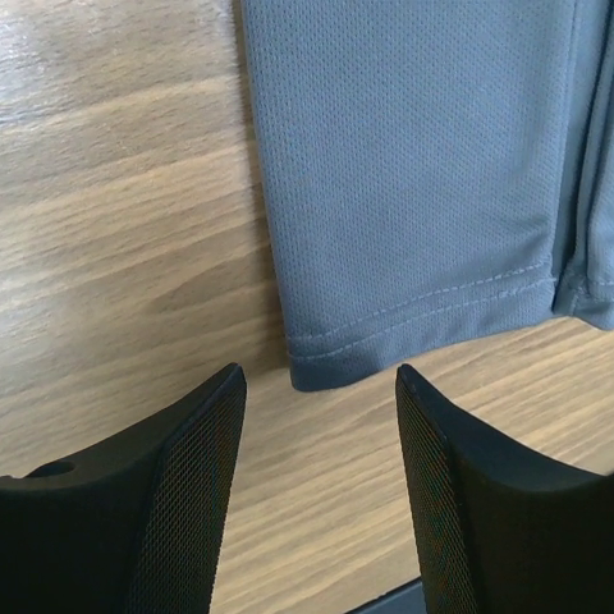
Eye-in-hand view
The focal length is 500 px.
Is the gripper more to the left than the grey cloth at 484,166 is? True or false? True.
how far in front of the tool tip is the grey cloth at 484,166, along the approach It's 0.057 m.
